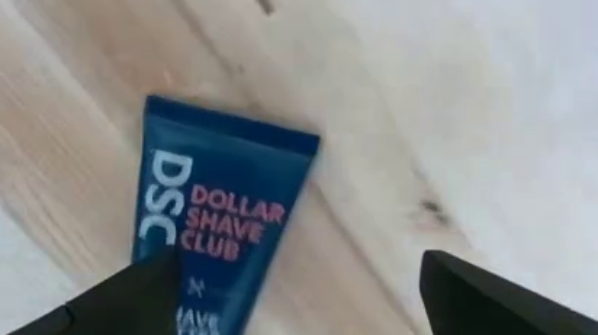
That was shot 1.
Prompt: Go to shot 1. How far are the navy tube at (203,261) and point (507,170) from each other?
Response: roughly 8.6cm

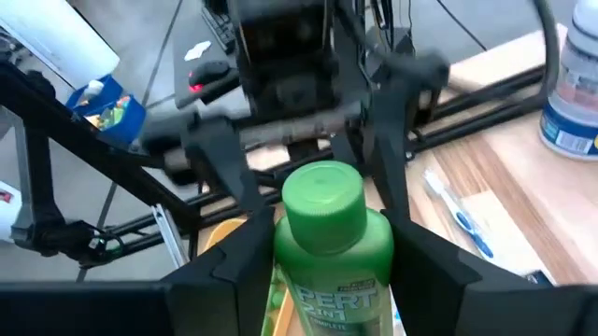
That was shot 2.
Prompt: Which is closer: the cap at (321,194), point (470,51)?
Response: the cap at (321,194)

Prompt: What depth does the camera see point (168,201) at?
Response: roughly 52.2cm

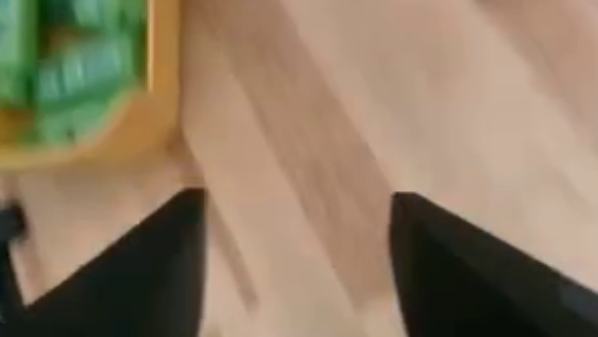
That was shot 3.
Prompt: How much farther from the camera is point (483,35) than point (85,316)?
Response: roughly 27.8cm

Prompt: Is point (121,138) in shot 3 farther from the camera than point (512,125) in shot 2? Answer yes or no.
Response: no

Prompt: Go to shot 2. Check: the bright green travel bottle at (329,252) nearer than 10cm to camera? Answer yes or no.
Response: yes

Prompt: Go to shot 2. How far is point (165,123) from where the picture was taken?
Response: roughly 16.6cm

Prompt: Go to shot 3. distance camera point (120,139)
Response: roughly 34.7cm

